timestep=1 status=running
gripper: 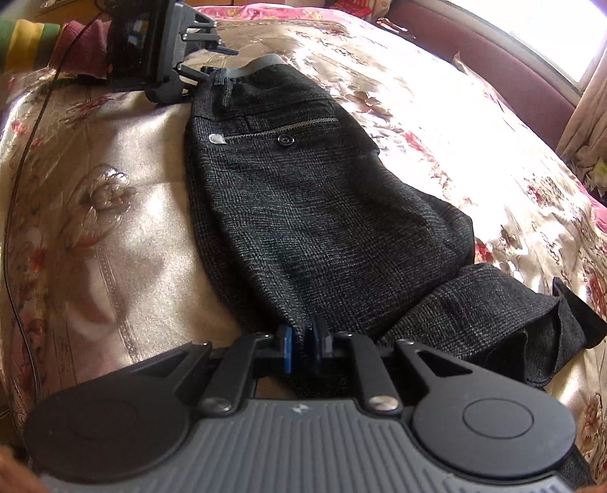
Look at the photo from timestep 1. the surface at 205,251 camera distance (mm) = 182
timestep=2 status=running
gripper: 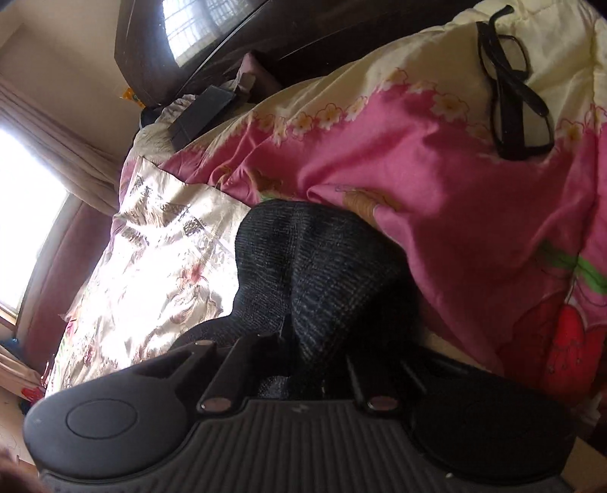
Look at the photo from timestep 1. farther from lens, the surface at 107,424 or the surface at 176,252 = surface at 176,252
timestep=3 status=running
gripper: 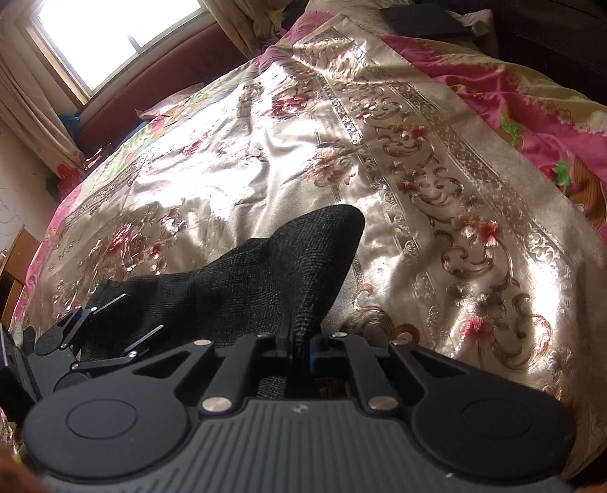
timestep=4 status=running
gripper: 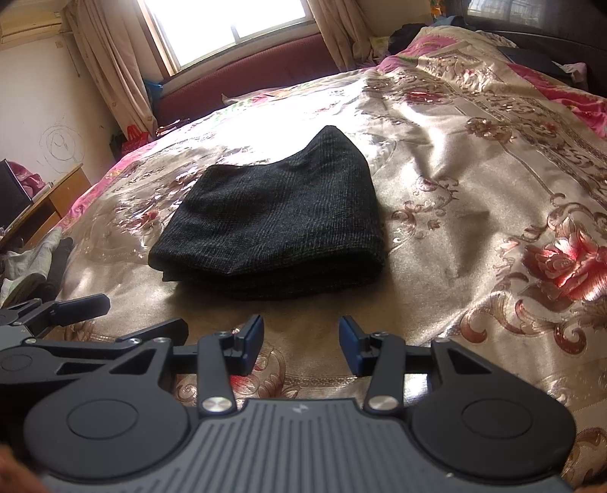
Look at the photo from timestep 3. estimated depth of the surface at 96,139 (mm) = 1851
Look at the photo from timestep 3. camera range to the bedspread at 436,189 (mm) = 267
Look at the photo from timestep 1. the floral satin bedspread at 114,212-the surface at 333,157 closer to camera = floral satin bedspread at 114,212
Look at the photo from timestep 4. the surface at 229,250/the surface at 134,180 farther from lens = surface at 134,180
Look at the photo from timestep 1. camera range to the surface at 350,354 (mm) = 85
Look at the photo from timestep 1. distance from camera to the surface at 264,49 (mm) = 421
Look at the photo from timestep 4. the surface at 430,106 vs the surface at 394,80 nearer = surface at 430,106
